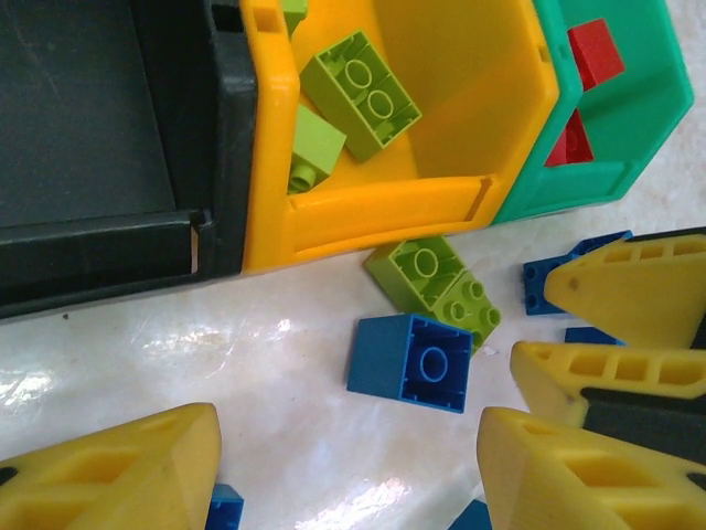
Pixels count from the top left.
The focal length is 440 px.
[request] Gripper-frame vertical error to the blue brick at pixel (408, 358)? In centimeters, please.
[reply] 3.2 centimeters down.
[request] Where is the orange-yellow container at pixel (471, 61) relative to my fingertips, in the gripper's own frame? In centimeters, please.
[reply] 5.2 centimeters to the right, 7.1 centimeters up and 13.8 centimeters forward.
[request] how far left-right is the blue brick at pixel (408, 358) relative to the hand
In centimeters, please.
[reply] 2.3 centimeters to the right.
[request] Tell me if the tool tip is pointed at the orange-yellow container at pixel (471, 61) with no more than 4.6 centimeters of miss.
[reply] No.
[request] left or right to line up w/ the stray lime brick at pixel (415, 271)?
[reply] Right.
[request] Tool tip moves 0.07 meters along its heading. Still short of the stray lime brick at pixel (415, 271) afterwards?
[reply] Yes.
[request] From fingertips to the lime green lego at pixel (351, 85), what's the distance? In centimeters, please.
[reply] 14.6 centimeters.
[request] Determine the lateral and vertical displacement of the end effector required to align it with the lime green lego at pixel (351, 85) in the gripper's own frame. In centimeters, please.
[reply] 0.1 centimeters to the right and 6.1 centimeters up.
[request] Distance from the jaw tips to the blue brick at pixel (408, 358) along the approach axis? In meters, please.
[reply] 0.066 meters.
